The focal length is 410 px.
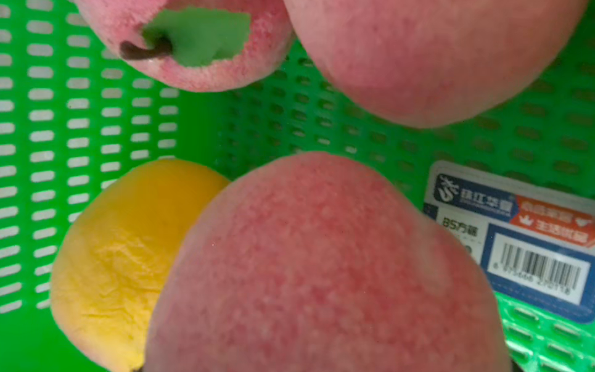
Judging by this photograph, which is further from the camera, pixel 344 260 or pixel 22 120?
pixel 22 120

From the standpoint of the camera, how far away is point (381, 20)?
0.252ft

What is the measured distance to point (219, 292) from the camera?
0.077m

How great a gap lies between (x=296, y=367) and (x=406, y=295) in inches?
0.85

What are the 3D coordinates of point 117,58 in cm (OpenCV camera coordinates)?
(-7.0, -4.7, 16.4)

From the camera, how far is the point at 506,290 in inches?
5.32

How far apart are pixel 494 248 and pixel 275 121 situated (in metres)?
0.094

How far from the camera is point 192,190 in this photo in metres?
0.144

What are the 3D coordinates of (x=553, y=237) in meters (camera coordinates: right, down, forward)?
(0.078, 0.014, 0.123)

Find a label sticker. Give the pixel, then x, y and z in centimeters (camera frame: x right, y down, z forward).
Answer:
(525,240), at (7.2, 1.6, 12.8)

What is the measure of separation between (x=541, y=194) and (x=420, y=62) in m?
0.070

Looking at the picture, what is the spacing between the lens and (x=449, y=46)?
0.252ft

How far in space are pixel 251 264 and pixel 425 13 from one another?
54 millimetres

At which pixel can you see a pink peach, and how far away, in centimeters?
(327, 342), 7.0 centimeters

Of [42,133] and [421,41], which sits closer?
[421,41]

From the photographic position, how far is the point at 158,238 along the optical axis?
5.32 inches

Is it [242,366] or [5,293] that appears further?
[5,293]

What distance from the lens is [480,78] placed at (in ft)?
0.269

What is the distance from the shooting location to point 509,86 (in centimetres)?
8.5
